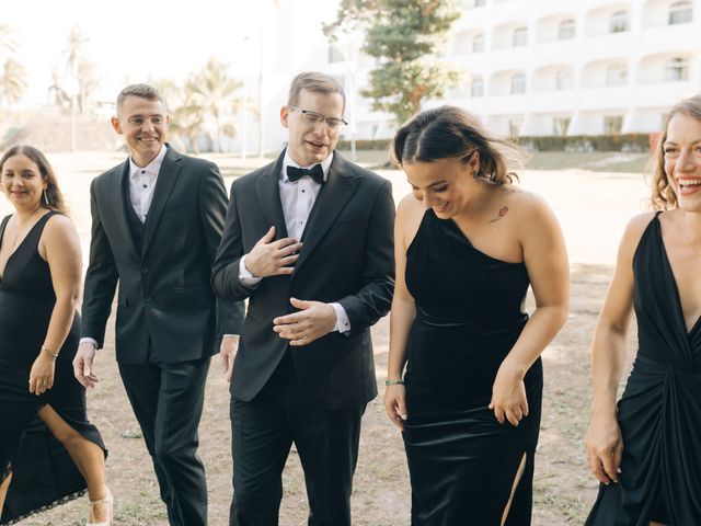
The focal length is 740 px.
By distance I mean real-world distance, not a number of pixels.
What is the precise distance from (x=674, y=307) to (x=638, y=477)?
0.59m

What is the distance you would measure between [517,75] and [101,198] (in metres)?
48.4

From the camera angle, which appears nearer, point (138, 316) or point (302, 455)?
point (302, 455)

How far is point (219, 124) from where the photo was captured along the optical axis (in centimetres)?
5447

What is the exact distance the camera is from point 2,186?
4320 millimetres

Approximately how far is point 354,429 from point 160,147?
6.46 ft

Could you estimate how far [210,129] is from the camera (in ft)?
180

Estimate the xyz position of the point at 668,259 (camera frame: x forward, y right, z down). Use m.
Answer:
(2.55, 1.10, -0.01)

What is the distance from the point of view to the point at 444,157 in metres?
2.78

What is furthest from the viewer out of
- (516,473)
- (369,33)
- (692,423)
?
(369,33)

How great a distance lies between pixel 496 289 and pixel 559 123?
46495mm

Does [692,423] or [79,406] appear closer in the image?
[692,423]

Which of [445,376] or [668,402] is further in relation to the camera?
[445,376]

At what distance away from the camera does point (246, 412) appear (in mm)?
3451

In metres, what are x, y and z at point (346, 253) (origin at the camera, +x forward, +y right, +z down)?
(3.40, -0.02, -0.04)

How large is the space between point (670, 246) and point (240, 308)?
2246mm

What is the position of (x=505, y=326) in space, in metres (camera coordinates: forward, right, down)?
(2.94, 0.62, 0.25)

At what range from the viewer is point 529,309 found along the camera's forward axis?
10.1 metres

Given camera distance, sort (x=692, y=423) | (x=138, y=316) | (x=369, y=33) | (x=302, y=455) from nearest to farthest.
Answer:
(x=692, y=423) < (x=302, y=455) < (x=138, y=316) < (x=369, y=33)

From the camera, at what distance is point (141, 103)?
162 inches

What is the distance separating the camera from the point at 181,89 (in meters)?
52.9

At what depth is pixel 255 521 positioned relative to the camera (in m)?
3.37

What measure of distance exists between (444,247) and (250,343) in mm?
1130
